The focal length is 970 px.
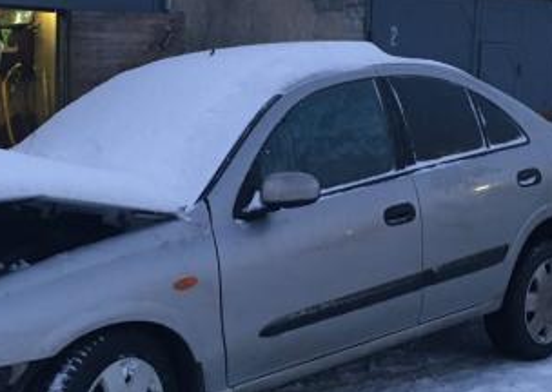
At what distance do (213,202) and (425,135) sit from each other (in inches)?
53.0

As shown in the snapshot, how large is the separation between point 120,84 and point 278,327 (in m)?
1.72

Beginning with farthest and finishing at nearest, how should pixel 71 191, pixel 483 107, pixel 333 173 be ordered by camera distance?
1. pixel 483 107
2. pixel 333 173
3. pixel 71 191

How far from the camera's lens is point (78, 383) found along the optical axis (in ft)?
11.0

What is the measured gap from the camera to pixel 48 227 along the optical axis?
151 inches

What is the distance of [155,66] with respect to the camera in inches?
198

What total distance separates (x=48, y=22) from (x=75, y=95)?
0.72m

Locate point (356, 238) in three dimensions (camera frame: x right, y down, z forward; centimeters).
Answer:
(35, 19, 423)

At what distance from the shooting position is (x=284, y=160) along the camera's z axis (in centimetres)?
413

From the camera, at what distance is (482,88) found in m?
5.13

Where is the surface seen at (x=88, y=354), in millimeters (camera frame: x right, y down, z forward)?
(-663, 560, 3410)

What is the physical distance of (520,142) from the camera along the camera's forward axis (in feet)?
17.1

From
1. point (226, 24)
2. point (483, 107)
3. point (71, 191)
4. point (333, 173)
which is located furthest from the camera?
point (226, 24)

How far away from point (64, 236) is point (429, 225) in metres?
1.75

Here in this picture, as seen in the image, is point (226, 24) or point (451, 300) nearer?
point (451, 300)

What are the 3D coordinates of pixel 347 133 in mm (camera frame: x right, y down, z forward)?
(327, -287, 4423)

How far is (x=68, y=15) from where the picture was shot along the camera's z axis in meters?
6.85

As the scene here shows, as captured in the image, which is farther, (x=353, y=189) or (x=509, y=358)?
(x=509, y=358)

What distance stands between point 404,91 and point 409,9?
5004 millimetres

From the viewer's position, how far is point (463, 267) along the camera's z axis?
475 cm

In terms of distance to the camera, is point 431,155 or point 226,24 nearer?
point 431,155

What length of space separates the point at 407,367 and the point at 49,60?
3.78 metres

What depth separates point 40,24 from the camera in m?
7.40
